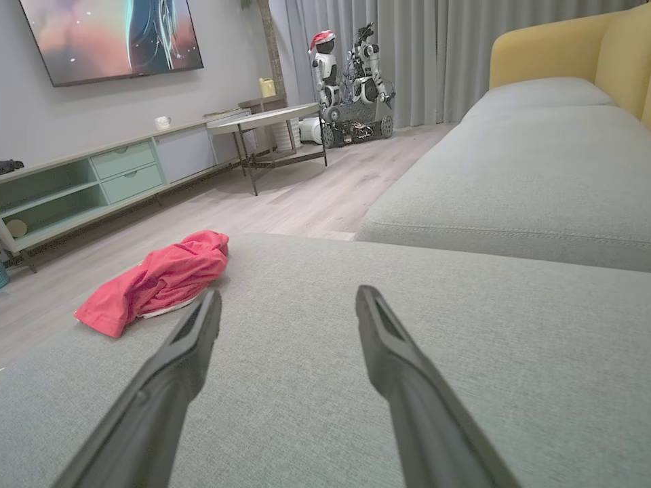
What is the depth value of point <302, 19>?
Roughly 3706 millimetres from the viewpoint.
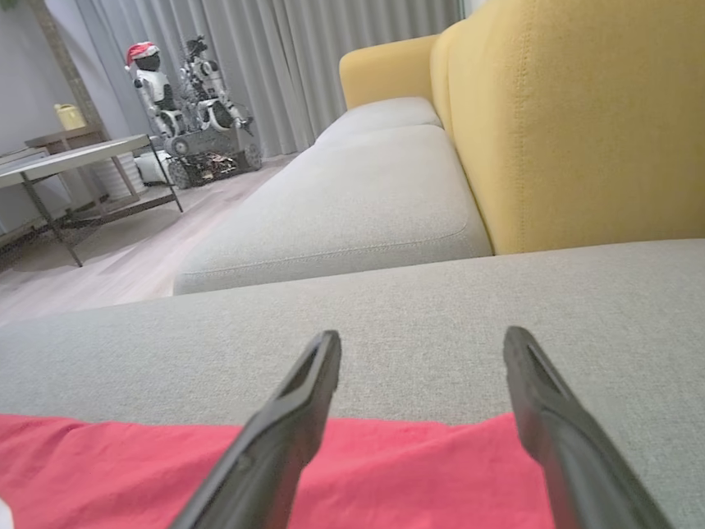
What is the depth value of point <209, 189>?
Roughly 3132 millimetres from the viewpoint.
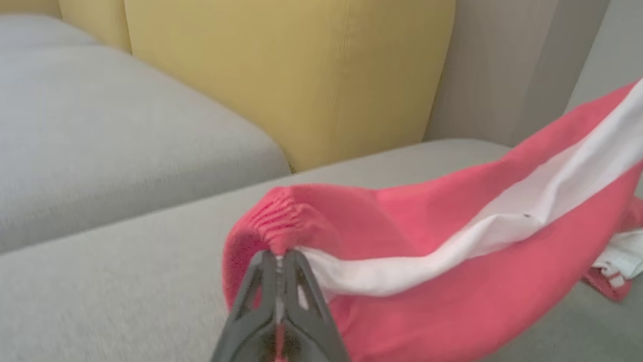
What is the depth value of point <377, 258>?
Roughly 139 millimetres from the viewpoint.
